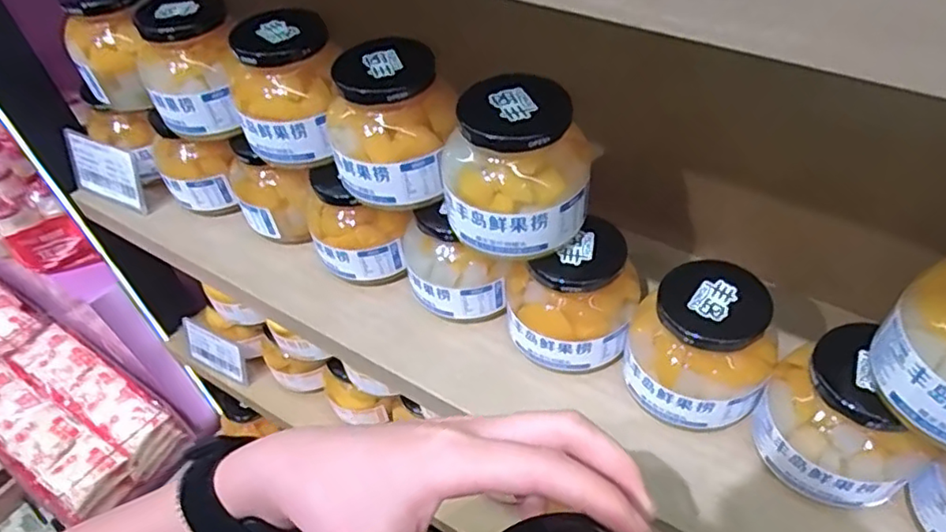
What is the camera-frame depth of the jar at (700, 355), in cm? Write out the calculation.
Edge pixels: (700, 259), (700, 431)
Actual size parallel to the image plane ~ 10.7 cm
Size in pixels = 431 - 259 = 172 px
Focal length ~ 620 px
Distance from the camera = focal length * actual size / size in pixels = 620 * 10.7 / 172 = 38.6 cm
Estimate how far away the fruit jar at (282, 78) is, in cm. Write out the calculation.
Edge pixels: (284, 7), (284, 167)
Actual size parallel to the image plane ~ 11.5 cm
Size in pixels = 167 - 7 = 160 px
Distance from the camera = focal length * actual size / size in pixels = 620 * 11.5 / 160 = 44.6 cm
